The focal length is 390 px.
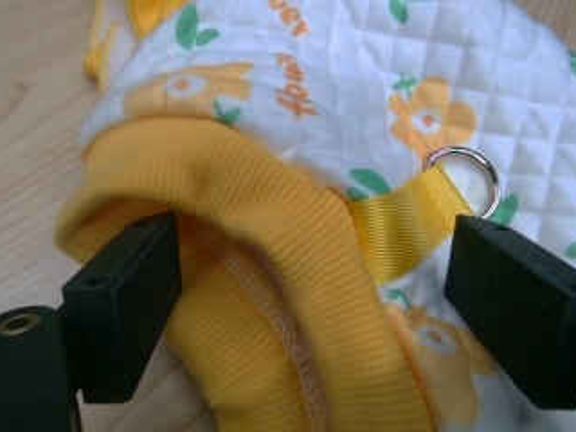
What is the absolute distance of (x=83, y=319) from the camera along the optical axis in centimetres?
5.9

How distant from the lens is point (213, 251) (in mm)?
97

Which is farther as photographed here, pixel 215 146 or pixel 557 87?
pixel 557 87

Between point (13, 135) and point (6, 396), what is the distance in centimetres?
10.7

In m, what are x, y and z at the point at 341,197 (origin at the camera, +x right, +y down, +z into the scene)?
(0.011, -0.004, 0.083)

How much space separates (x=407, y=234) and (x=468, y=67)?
6.3 cm

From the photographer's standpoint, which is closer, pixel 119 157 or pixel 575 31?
pixel 119 157

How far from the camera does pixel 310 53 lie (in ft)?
0.360

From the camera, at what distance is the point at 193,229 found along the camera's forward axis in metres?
0.091

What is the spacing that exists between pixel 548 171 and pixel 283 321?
0.088 meters

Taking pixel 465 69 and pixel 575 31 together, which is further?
pixel 575 31

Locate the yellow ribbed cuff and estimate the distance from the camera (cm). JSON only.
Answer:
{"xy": [272, 225], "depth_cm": 7.7}

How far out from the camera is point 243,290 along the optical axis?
0.096 metres

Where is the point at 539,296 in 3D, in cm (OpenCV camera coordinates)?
(4.2, 1.4, 6.7)

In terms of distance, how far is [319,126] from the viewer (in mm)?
89

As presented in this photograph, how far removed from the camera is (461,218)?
3.44 inches

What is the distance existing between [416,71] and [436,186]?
1.48 inches

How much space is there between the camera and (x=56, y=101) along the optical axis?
0.130 meters
